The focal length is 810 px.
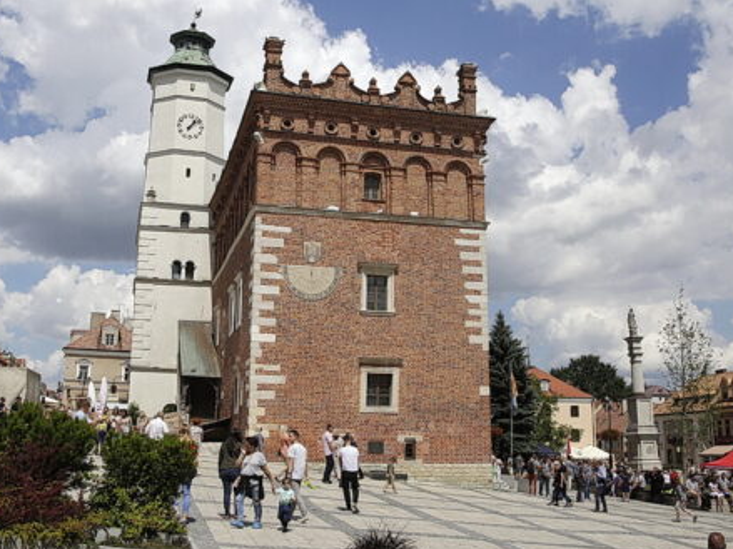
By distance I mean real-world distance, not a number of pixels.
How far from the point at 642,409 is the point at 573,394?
174 ft

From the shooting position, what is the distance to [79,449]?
10280 millimetres

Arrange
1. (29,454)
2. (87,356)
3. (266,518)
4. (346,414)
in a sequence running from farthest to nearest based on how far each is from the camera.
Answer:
1. (87,356)
2. (346,414)
3. (266,518)
4. (29,454)

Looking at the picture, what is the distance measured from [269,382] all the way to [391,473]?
6071 millimetres

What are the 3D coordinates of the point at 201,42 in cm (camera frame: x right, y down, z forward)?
(-946, -1327, 4561)

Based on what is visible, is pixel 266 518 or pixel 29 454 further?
pixel 266 518

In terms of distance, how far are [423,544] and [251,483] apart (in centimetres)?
318

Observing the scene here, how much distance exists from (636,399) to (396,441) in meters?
9.21

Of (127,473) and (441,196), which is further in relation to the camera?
(441,196)

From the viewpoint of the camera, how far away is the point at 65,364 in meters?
78.3

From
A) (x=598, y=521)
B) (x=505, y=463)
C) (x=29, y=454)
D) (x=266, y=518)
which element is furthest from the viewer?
(x=505, y=463)

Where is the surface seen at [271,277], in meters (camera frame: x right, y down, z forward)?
(-3.25, 0.11, 27.25)

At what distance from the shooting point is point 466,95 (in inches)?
1200

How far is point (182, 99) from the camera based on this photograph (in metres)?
43.2

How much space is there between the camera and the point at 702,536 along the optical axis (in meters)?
18.8

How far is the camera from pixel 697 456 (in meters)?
51.8

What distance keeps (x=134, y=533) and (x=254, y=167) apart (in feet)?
72.1

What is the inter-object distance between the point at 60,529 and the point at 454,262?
2263 centimetres

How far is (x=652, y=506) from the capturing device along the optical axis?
95.6 feet

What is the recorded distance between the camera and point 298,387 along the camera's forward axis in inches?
1056

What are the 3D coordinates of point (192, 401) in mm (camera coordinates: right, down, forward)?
(-8231, 5999, 37829)

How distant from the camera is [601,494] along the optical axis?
23.9 m
